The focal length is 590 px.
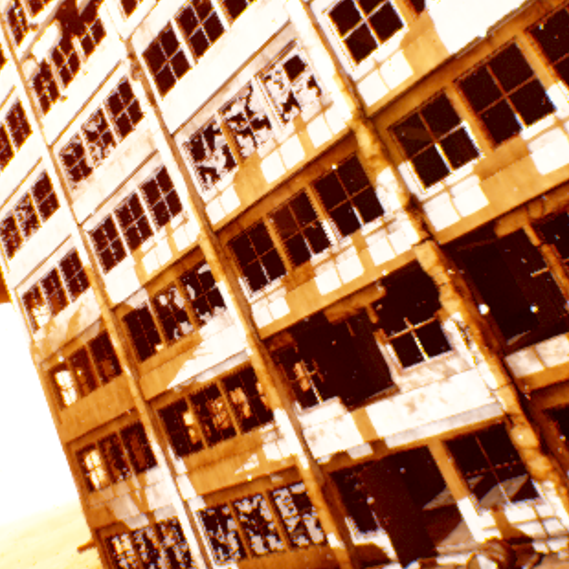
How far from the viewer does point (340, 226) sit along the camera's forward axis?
20.1 metres

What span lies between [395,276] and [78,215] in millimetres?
9993

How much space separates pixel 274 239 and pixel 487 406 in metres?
5.75

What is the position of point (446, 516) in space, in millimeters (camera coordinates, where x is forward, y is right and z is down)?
(14472, 3642, 5340)

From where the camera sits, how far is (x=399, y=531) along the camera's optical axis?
41.5 ft

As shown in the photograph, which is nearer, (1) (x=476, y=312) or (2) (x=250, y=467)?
(1) (x=476, y=312)

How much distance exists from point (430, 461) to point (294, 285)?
7482 mm

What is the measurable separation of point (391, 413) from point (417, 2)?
1045cm

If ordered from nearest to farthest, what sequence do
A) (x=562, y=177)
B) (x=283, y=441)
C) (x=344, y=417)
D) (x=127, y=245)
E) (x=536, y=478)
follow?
(x=562, y=177)
(x=536, y=478)
(x=344, y=417)
(x=283, y=441)
(x=127, y=245)

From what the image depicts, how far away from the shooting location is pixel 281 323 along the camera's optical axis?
14.1 meters

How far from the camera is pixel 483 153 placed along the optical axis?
36.7 feet

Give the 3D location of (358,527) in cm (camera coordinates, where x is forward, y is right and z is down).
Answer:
(1432, 162, 564)

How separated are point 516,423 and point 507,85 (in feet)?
28.1

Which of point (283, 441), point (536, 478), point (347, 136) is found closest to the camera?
point (536, 478)

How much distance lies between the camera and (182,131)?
1532 centimetres

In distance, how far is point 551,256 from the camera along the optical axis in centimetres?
1079

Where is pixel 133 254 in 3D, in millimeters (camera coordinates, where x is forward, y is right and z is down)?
(17085, -4593, -930)

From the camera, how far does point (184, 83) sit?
49.4 ft

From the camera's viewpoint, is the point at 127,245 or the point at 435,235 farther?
the point at 127,245

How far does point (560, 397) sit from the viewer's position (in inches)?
435

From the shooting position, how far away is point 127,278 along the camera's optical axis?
17176mm

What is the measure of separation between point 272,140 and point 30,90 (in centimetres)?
1062

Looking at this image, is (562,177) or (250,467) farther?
(250,467)
